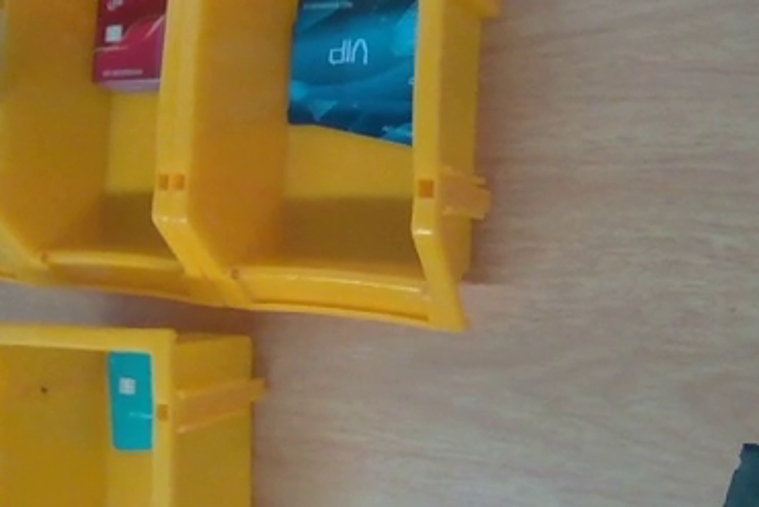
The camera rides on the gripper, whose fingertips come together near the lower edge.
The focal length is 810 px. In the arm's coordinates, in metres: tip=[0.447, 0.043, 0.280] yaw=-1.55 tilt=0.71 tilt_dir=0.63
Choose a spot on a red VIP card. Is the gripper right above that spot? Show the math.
Red VIP card: pixel (126, 44)
Going straight down, the gripper lands at: (642, 356)
Gap right in the picture ≈ -0.257 m
Gap up in the picture ≈ 0.160 m
Picture right, in the arm's axes = (cos(yaw), sin(yaw)) = (cos(-1.55), sin(-1.55)) = (0.021, -1.000)
Picture up, in the arm's axes = (-sin(yaw), cos(yaw)) = (1.000, 0.021)
Move = gap right × picture right + gap up × picture up = -0.257 × (0.021, -1.000) + 0.160 × (1.000, 0.021) = (0.155, 0.260) m
New position = tip + move = (0.447, 0.043) + (0.155, 0.260) = (0.602, 0.303) m
Distance to move = √(0.155² + 0.260²) = 0.303 m
Lined up (within 0.02 m)? 0.303 ≥ 0.02, so no
